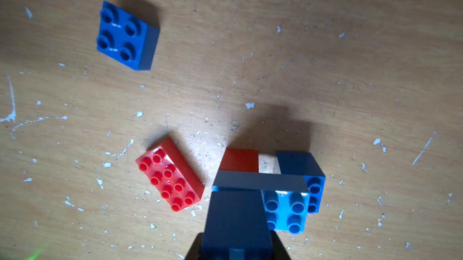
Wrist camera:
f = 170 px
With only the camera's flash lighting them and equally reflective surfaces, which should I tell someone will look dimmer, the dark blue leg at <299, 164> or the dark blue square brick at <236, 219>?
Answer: the dark blue leg
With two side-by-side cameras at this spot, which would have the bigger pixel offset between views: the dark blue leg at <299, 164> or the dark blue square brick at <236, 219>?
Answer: the dark blue square brick
